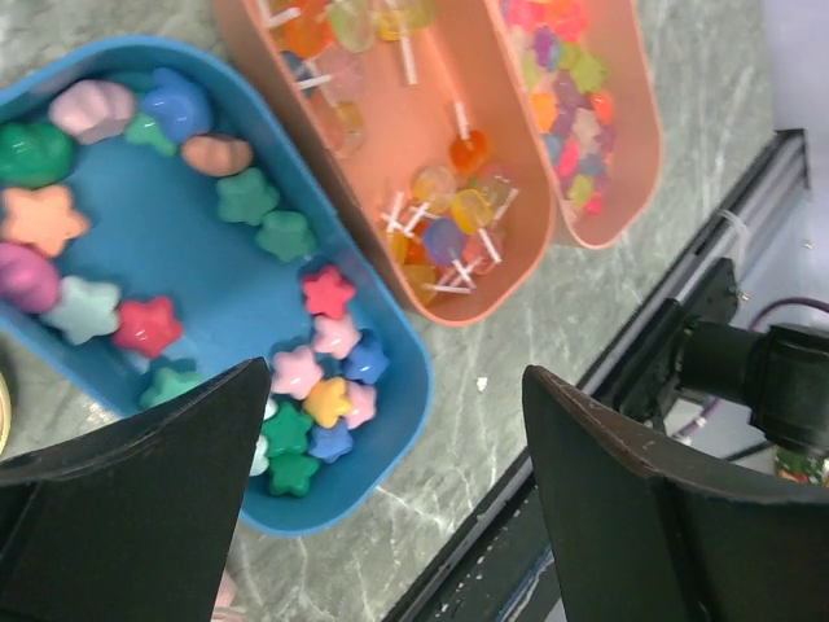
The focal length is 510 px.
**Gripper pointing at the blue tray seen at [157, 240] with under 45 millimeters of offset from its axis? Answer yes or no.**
no

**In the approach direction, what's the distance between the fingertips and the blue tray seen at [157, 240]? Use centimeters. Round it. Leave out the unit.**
6

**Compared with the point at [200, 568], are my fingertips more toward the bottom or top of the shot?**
top

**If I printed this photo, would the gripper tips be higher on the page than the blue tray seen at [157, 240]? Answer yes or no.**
no

